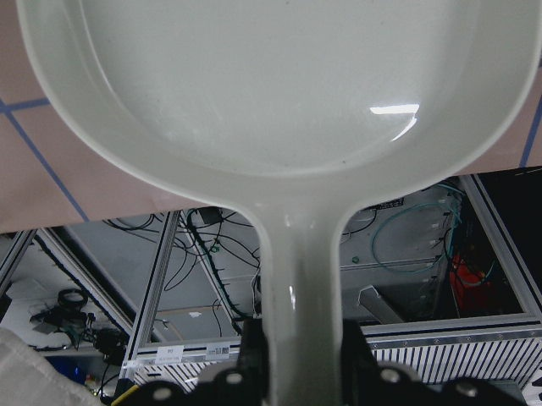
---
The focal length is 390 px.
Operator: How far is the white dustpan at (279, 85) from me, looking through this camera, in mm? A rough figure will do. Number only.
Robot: 216
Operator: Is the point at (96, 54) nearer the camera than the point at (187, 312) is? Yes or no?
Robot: Yes
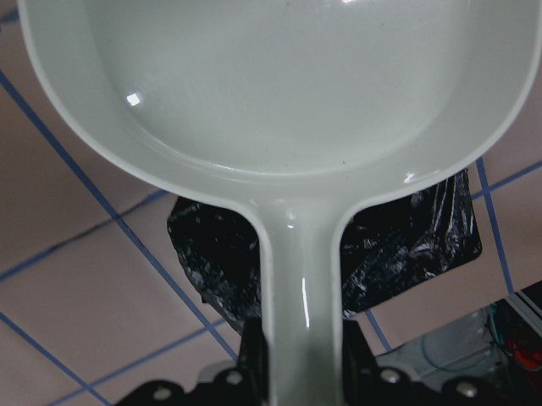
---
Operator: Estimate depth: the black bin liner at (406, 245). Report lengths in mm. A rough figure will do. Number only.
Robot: 482
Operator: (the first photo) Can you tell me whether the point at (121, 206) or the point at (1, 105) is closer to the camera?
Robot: point at (1, 105)
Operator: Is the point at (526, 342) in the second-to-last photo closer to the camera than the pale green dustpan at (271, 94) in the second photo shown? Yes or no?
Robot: No
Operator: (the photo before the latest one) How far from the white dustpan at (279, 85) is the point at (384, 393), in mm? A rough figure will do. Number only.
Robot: 162
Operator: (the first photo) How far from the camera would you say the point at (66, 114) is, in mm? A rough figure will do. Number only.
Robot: 156
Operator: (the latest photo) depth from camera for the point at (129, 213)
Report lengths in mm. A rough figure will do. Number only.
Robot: 525
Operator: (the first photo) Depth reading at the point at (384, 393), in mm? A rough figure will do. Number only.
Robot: 105
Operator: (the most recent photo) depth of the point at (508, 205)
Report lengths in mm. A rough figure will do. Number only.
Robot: 599
